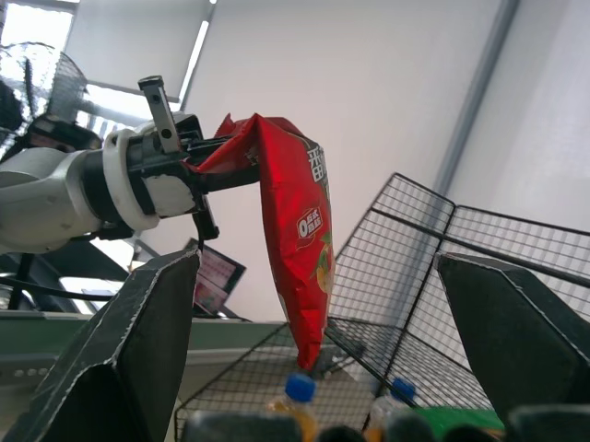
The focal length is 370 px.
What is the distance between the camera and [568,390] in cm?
6.0

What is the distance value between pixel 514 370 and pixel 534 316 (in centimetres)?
1.3

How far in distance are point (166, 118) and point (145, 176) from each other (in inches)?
1.62

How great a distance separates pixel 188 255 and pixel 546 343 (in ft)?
0.262

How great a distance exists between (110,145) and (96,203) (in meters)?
0.039

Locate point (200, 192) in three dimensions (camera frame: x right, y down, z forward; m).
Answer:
(-0.059, -0.018, 0.236)

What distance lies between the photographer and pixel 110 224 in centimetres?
25.0

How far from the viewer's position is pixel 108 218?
24.6 cm

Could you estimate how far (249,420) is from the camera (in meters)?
0.050

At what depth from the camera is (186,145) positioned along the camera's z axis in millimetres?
228

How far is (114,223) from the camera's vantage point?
0.249 m

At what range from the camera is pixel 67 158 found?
245mm

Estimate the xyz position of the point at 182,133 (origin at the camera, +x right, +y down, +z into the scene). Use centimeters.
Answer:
(-7.0, -5.6, 23.4)

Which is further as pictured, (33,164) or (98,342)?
(33,164)

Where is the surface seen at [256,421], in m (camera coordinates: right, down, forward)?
(-0.005, 0.027, 0.049)

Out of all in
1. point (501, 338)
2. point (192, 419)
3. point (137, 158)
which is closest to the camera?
point (192, 419)

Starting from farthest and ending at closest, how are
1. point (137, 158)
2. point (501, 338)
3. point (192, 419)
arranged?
1. point (137, 158)
2. point (501, 338)
3. point (192, 419)

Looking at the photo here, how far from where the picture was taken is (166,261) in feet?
0.279

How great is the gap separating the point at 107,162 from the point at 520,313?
233 millimetres

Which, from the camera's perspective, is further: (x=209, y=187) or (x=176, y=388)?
(x=209, y=187)

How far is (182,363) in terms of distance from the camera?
8.3 cm

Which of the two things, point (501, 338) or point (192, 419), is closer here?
point (192, 419)

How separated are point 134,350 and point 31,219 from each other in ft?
0.750
